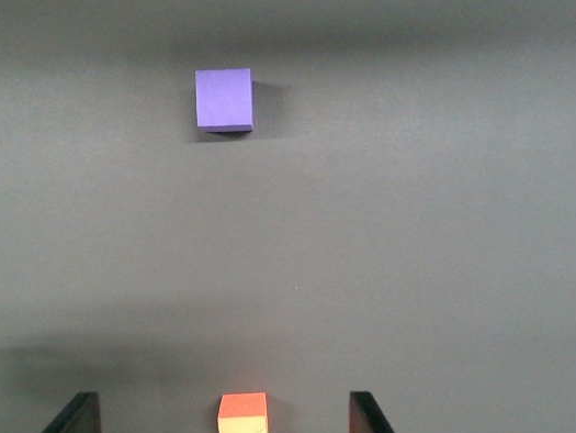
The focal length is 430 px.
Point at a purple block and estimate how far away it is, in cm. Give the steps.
Pixel: (223, 90)
Opposite edges: (223, 69), (225, 131)
Apparent size = sqrt((225 - 223)**2 + (131 - 69)**2) = 62 px
Real size ~ 6.7 cm
Depth = focal length * real size / apparent size = 430 * 6.7 / 62 = 46.5 cm
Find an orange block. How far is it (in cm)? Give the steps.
Pixel: (243, 419)
Opposite edges: (219, 428), (267, 426)
Apparent size = sqrt((267 - 219)**2 + (428 - 426)**2) = 48 px
Real size ~ 6.2 cm
Depth = focal length * real size / apparent size = 430 * 6.2 / 48 = 55.5 cm
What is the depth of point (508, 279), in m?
0.546
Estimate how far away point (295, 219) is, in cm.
54.6
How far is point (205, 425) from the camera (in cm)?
60.4
